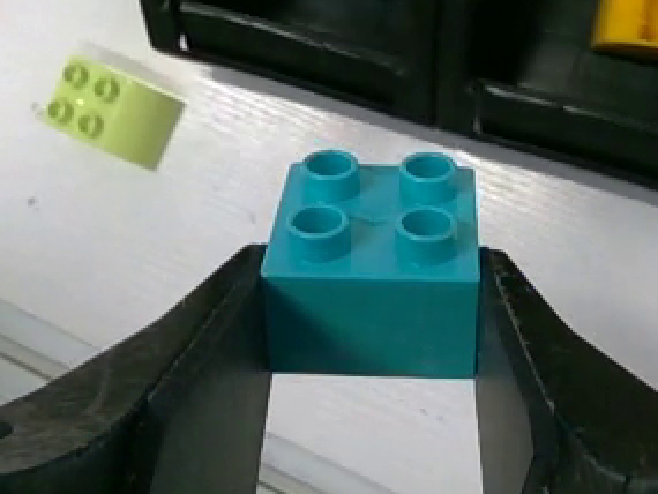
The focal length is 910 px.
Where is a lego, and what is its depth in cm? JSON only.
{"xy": [370, 275], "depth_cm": 13.3}
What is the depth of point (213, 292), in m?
0.121
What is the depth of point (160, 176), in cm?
38.3
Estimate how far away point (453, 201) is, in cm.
15.3
